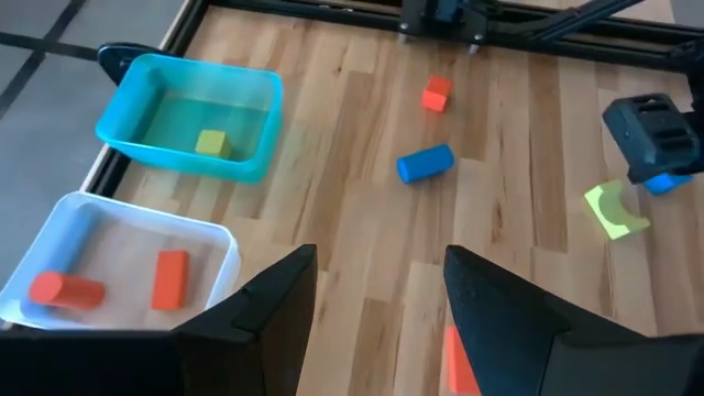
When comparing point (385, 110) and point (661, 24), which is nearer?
point (385, 110)

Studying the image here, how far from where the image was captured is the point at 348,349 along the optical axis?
1.179 feet

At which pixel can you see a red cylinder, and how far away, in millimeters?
[66, 290], 329 millimeters

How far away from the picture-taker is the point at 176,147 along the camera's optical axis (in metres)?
0.449

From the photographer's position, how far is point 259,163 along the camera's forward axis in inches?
15.68

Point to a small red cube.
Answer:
[438, 92]

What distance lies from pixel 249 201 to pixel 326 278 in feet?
0.427

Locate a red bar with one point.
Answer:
(460, 363)

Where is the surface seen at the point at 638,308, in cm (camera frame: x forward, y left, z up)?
(37.5, -30.3, -11.4)

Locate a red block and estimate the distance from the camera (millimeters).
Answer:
(168, 278), 368 millimeters

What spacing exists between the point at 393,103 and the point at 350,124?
0.067 m

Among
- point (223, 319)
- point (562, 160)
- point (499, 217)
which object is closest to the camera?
point (223, 319)

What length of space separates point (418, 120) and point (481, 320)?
412 millimetres

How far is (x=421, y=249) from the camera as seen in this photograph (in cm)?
40.0

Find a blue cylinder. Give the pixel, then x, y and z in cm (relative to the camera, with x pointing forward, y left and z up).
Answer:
(425, 163), at (41.6, -8.2, 4.4)

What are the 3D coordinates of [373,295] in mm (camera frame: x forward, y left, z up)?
(380, -20, -100)

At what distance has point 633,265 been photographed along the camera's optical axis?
1.291ft

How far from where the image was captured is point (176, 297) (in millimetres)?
361

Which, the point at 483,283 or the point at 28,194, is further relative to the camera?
the point at 28,194

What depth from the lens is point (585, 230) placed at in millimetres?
410

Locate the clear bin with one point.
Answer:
(215,238)

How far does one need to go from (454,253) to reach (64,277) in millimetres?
382

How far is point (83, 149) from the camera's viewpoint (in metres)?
1.410
